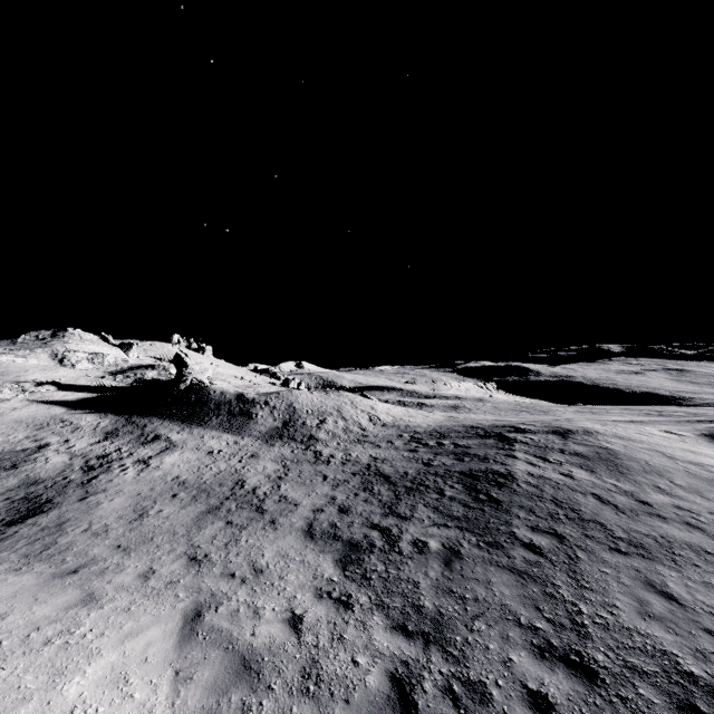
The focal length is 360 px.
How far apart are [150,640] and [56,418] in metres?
28.1

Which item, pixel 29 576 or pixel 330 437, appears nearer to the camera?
pixel 29 576

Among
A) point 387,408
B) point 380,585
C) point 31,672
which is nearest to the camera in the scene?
point 31,672

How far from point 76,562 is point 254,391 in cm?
3417

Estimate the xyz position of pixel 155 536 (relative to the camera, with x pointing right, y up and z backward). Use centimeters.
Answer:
(-593, -527, -1051)

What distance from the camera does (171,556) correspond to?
364 inches

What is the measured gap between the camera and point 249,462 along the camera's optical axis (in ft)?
60.9

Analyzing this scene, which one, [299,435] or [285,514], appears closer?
[285,514]

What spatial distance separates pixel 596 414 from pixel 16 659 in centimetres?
8953

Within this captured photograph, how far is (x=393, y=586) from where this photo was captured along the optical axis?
774 centimetres

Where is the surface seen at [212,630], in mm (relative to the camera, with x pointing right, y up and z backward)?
(-2626, -4978, -6488)

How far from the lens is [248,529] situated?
35.3 ft

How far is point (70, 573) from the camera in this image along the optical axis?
8477 mm

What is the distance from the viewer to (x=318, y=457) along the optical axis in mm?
19156

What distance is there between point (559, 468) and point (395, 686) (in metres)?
11.6

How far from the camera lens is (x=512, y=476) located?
519 inches

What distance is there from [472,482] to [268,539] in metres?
7.48

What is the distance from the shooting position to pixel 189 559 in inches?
356

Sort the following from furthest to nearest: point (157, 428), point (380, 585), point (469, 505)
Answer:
point (157, 428) > point (469, 505) > point (380, 585)

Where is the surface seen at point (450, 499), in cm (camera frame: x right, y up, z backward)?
(314, -480, -1205)

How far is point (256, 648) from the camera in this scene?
608 centimetres

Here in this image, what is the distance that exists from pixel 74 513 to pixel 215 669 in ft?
33.2
